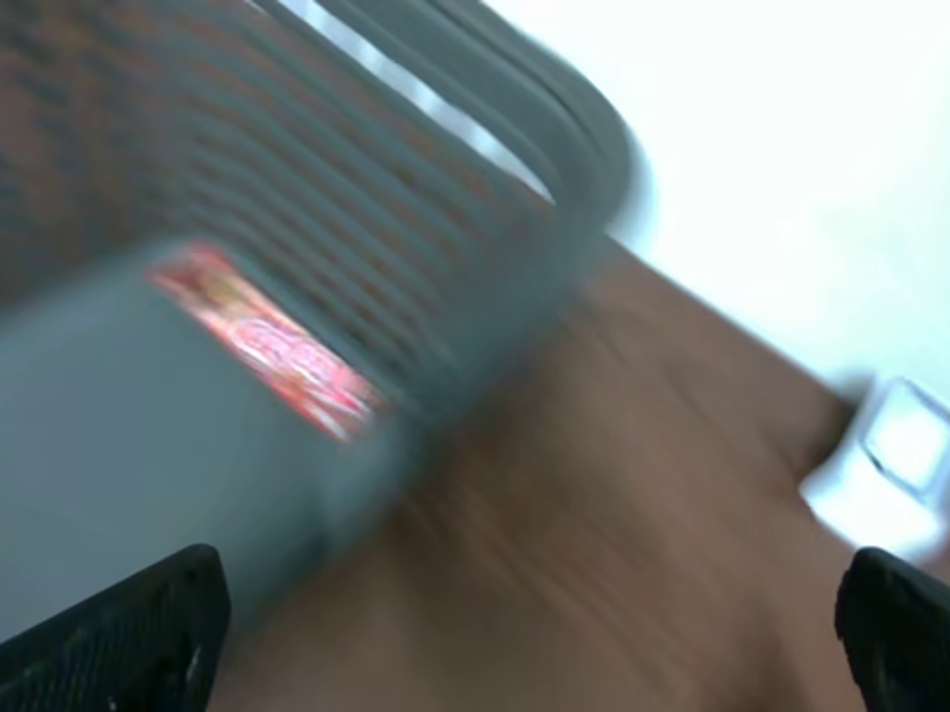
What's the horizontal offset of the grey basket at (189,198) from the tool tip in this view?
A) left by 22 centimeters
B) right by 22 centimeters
A
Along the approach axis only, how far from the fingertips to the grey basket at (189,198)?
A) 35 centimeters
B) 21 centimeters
A
